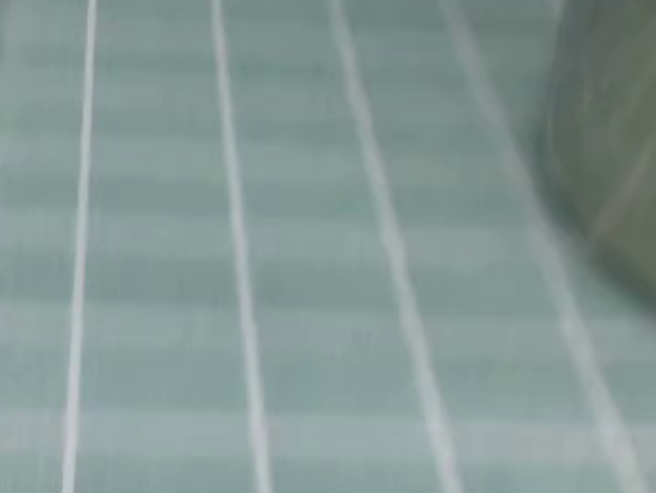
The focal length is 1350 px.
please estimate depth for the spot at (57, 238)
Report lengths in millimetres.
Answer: 397 millimetres.
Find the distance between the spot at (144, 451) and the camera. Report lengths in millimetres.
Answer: 337 millimetres.
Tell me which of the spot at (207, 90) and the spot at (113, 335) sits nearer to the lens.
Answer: The spot at (113, 335).
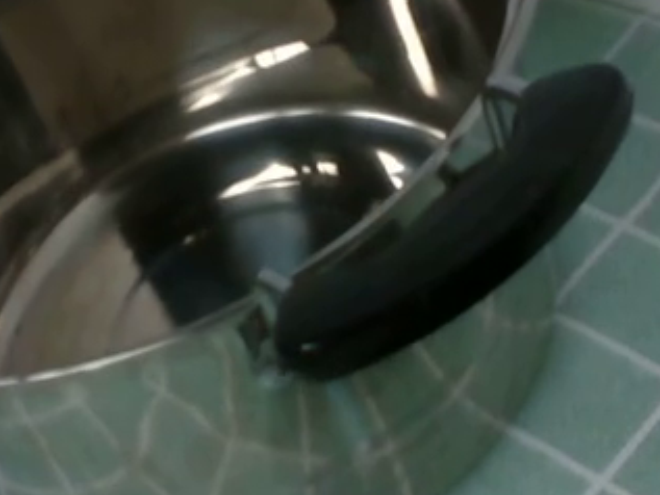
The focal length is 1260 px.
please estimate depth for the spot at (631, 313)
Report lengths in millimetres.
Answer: 389 millimetres.
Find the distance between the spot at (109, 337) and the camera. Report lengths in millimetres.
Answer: 448 millimetres.
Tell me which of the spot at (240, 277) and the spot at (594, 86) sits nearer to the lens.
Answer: The spot at (594, 86).
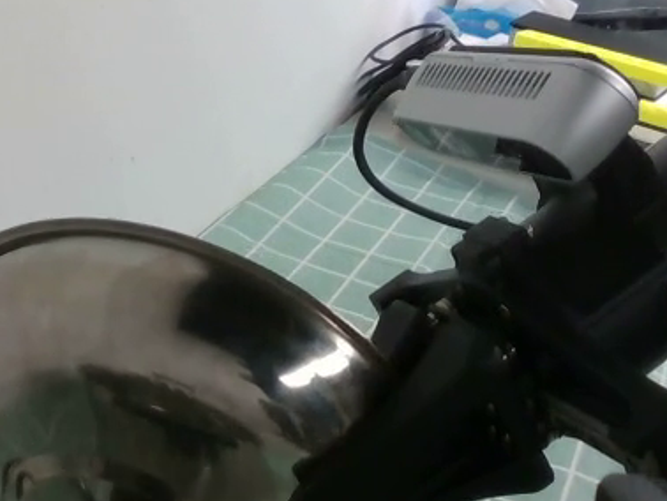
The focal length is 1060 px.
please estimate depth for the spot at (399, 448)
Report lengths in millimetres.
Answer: 319 millimetres.
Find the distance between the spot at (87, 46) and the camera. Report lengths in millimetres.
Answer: 587 millimetres.
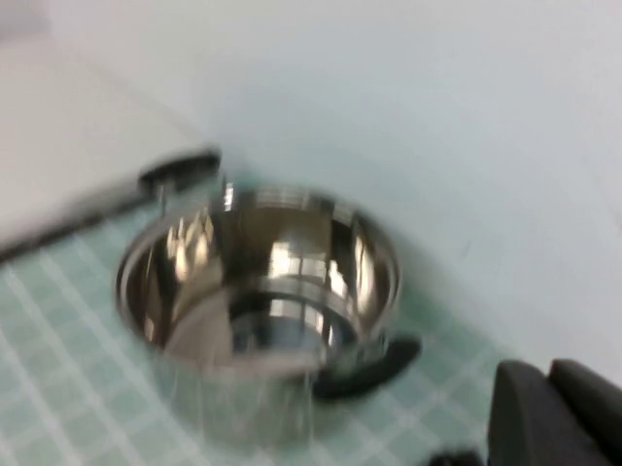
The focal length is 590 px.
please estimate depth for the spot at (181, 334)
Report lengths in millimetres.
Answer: 590 millimetres.
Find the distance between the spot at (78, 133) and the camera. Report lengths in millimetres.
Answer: 894 millimetres.
